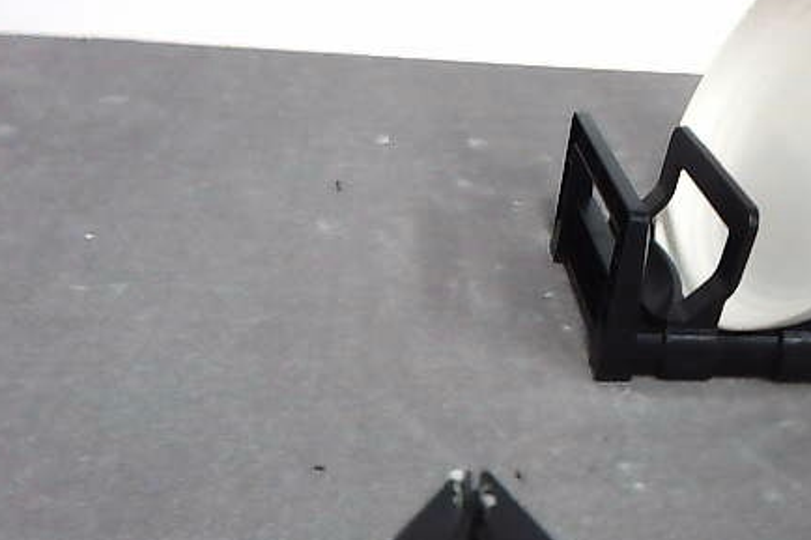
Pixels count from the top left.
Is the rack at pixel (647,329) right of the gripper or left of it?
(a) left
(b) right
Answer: (b)
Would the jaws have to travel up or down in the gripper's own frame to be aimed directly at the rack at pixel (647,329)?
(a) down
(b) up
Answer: (a)
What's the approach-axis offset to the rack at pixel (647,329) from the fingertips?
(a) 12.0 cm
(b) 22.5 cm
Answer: (b)
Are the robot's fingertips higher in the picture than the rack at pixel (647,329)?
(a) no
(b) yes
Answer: (a)
